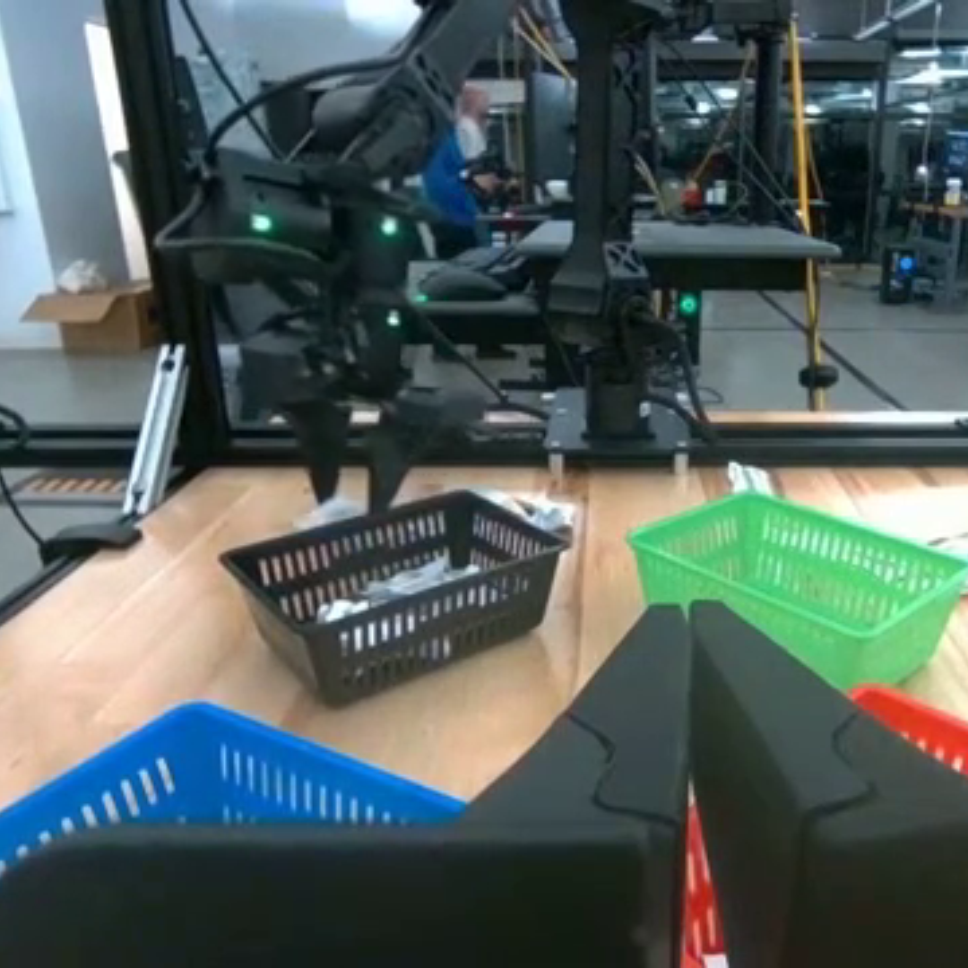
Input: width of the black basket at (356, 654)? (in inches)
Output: 6 inches wide.
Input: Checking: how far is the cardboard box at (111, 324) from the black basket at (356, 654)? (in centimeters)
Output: 431 centimeters
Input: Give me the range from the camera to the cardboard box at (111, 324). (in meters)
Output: 4.02 meters.
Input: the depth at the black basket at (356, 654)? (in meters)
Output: Around 0.42 meters.
